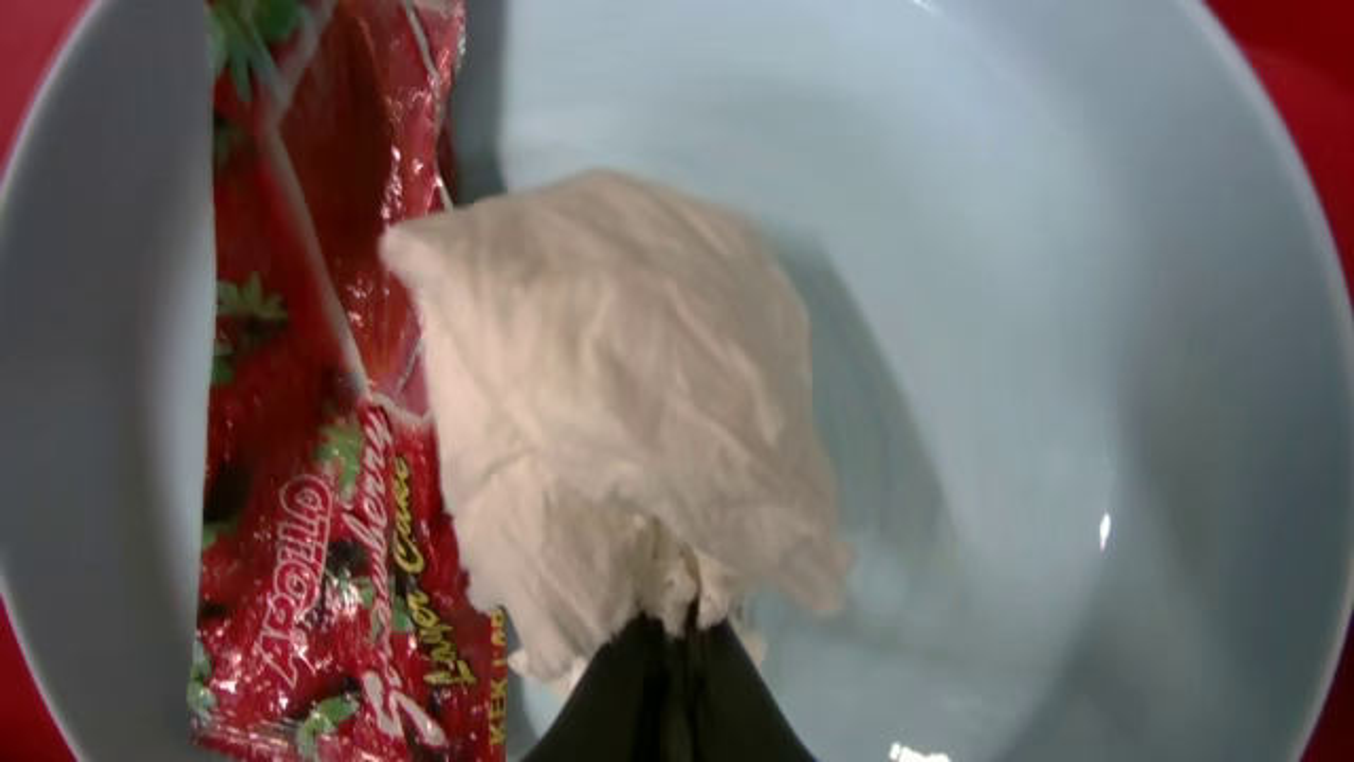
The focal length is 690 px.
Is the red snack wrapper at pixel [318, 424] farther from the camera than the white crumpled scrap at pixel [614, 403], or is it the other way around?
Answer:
the red snack wrapper
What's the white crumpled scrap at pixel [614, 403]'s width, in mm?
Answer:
around 48 mm
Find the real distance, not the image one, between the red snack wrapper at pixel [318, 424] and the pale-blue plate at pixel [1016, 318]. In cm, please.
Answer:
around 10.3 cm
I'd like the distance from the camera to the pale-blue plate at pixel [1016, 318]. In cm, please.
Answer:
around 9.1 cm
